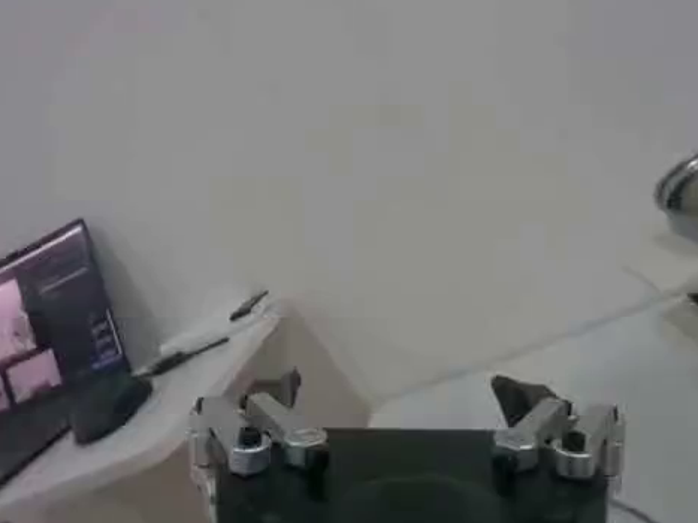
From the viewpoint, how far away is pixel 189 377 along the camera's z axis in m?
0.603

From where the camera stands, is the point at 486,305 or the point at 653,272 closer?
the point at 653,272

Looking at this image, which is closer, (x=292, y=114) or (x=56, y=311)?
(x=292, y=114)

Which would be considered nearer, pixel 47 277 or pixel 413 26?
pixel 413 26

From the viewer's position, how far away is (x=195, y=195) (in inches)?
29.27

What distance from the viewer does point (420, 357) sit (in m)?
0.736

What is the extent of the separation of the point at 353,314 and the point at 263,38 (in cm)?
40.4

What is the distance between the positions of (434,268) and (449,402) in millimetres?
187

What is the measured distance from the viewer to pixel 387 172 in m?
0.675

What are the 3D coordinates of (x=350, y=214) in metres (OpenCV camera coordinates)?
(0.003, -0.067, 0.702)

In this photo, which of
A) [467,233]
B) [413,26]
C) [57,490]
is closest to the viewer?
[57,490]

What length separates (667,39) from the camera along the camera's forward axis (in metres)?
0.560

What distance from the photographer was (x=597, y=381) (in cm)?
55.7

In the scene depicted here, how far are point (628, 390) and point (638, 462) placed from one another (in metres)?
0.107

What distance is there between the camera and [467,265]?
26.98 inches

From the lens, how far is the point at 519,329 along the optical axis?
693mm

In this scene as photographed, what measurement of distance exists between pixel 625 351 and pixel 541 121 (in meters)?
0.304

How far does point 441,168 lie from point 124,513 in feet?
2.657

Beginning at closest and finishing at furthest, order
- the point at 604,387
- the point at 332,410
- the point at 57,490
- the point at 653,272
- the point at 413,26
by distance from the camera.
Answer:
the point at 653,272 < the point at 57,490 < the point at 604,387 < the point at 413,26 < the point at 332,410

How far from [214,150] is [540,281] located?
1.633 ft

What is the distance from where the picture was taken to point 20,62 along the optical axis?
747mm

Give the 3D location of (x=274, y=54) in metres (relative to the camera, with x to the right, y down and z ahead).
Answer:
(-0.099, -0.278, 0.665)

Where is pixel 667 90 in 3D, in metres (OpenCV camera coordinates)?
(0.387, -0.208, 0.575)
